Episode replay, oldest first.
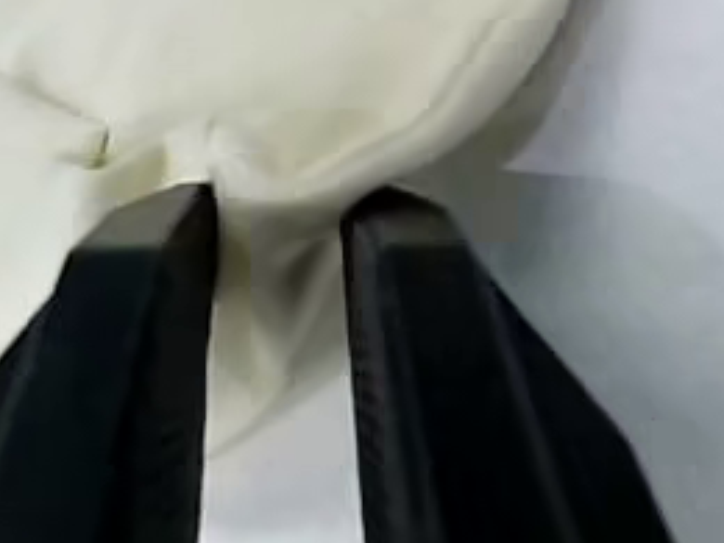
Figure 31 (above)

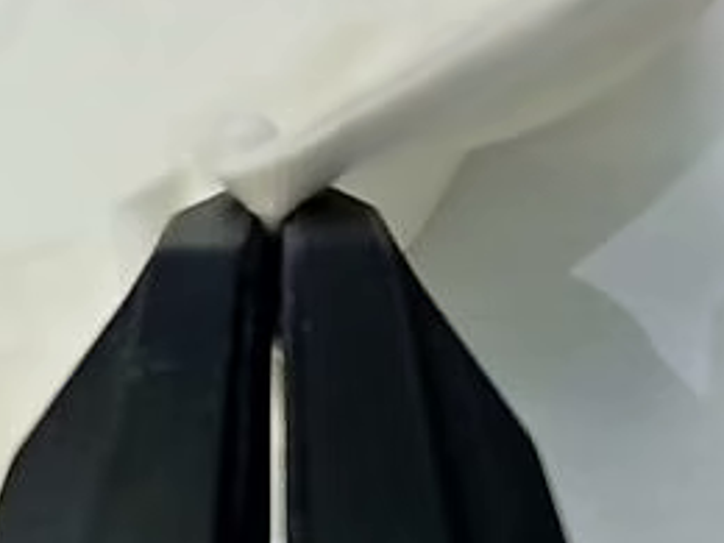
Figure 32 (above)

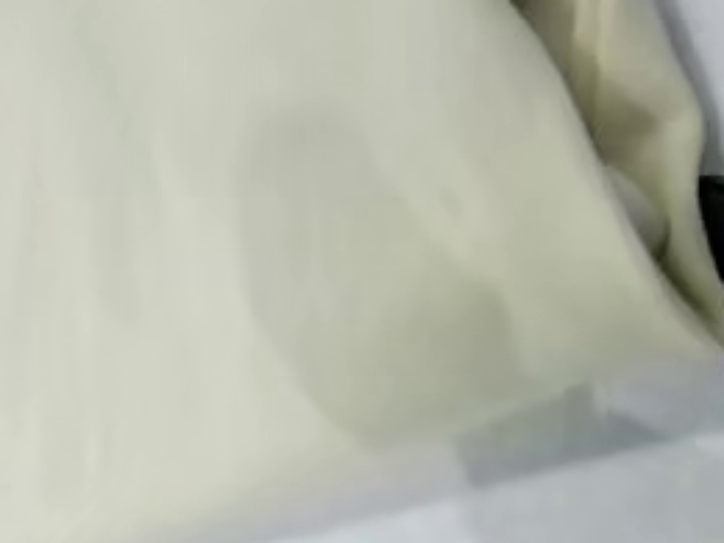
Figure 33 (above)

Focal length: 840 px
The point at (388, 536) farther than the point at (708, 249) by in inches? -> Around 1.9 inches
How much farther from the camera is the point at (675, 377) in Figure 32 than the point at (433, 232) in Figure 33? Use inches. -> 1.8 inches
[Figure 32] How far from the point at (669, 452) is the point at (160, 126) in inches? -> Around 5.3 inches
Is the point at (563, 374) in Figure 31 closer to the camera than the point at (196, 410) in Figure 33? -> Yes
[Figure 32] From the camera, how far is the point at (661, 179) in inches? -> Around 6.5 inches
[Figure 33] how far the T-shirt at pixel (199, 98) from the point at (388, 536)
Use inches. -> Around 3.1 inches
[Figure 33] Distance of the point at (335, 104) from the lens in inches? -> Around 4.7 inches
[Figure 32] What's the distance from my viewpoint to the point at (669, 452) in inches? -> Around 5.5 inches
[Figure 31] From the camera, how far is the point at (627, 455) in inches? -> Around 2.5 inches
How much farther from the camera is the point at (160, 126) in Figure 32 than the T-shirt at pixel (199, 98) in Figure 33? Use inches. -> 2.3 inches
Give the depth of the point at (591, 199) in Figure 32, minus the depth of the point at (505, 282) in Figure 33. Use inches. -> 2.9 inches
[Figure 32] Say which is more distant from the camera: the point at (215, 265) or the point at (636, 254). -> The point at (636, 254)
